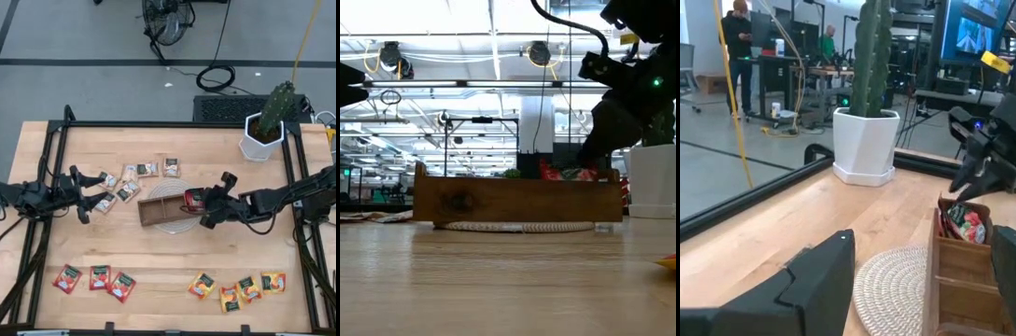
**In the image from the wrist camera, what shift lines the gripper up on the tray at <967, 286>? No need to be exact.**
Right 0.06 meters, down 0.13 meters.

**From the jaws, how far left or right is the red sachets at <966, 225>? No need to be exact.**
Right 0.08 meters.

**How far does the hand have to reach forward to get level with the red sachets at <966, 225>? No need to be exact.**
0.25 meters.

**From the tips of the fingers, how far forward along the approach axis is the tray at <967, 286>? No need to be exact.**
0.14 meters.

